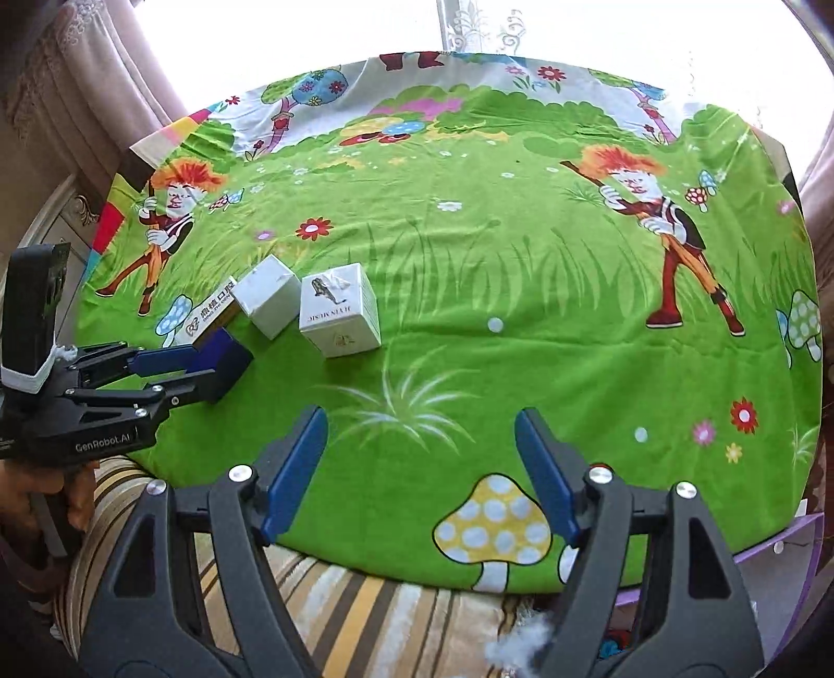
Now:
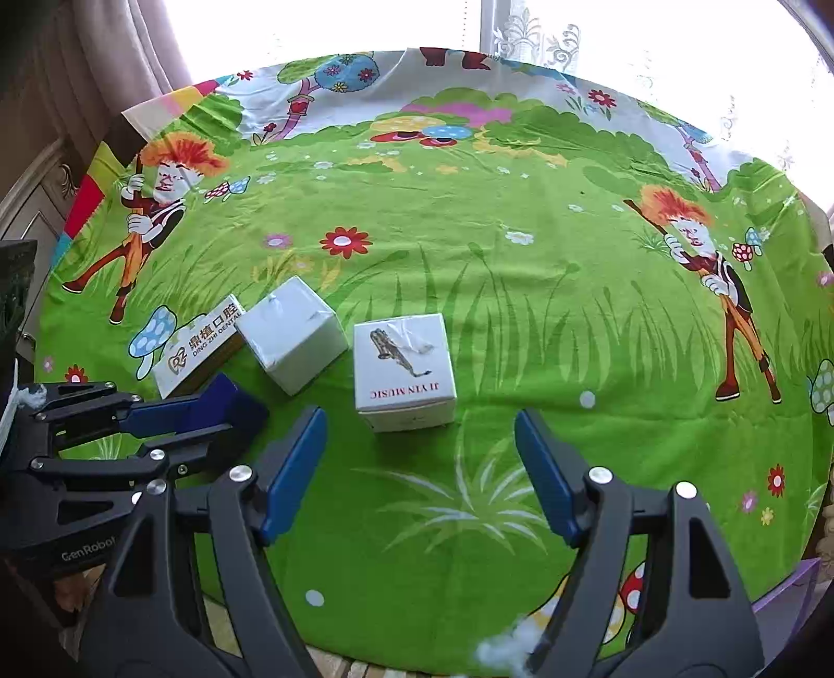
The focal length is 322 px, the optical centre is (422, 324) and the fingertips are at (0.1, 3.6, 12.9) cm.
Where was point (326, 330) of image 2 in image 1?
[289, 287]
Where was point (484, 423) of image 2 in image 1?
[405, 346]
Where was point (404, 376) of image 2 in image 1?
[330, 304]
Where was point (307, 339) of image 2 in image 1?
[276, 293]
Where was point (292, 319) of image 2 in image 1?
[267, 282]
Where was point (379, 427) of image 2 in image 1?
[326, 352]
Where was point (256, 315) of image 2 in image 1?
[244, 283]
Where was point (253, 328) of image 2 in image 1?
[242, 292]
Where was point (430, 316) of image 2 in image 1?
[351, 265]
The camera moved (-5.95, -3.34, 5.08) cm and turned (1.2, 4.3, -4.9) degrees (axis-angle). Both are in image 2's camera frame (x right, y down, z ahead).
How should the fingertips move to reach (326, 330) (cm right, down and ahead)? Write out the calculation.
In image 1: (289, 287)
Lens distortion: too large to triangulate
Depth ≈ 15.4 cm
Right of the camera ≈ -4.8 cm
Down from the camera ≈ 0.3 cm
From the fingertips = (right, down, depth) - fingertips = (-4.8, 0.3, 15.4) - (0.1, 3.6, 12.9) = (-4.9, -3.3, 2.5) cm
Would the fingertips close on that exact spot? no
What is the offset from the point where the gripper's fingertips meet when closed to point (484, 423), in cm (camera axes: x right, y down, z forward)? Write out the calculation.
In image 1: (405, 346)
Lens distortion: small
Corrected for the turn = (405, 346) rotated by (-1.2, -4.3, 4.9) degrees = (378, 350)
Disparity in x = 378 - 484 = -106 px
Pixels from centre = 378 - 422 = -44 px
Depth = (focal length × move right - pixels from centre × move ahead) / disparity = (322 × (-5.95) - (-44) × 5.08) / (-106) = (-1915.9 - (-223.52)) / (-106) = -1692.38 / (-106) = 16.0 cm
Right of the camera ≈ 3.2 cm
Down from the camera ≈ 5.2 cm
From the fingertips = (right, down, depth) - fingertips = (3.2, 5.2, 16.0) - (0.1, 3.6, 12.9) = (3.1, 1.6, 3.1) cm
Would the fingertips close on that exact spot? no
